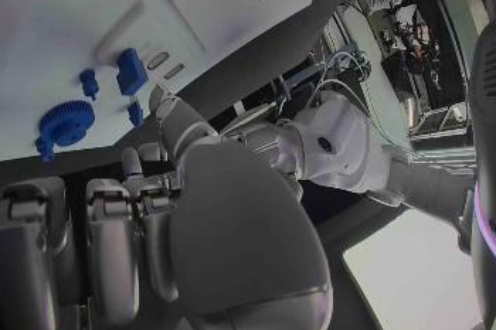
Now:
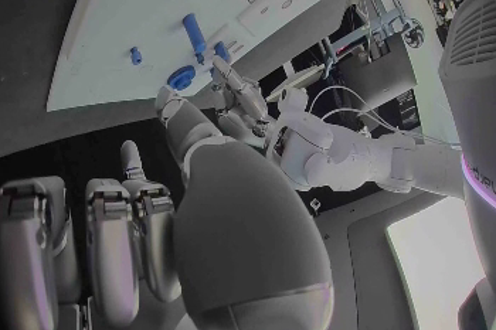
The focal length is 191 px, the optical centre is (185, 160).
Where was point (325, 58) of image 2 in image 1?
[276, 96]
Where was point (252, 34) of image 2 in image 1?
[201, 47]
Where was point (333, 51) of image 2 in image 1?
[287, 88]
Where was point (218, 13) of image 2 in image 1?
out of view
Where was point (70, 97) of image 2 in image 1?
out of view
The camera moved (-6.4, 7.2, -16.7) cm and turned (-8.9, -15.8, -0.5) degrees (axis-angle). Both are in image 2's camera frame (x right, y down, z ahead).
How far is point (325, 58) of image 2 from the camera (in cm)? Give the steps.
Match in image 1: (276, 96)
Lens distortion: too large to triangulate
Depth by eye ≈ 118.7 cm
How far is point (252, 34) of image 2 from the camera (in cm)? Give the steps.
Match in image 1: (201, 47)
Lens distortion: too large to triangulate
Depth by eye ≈ 33.0 cm
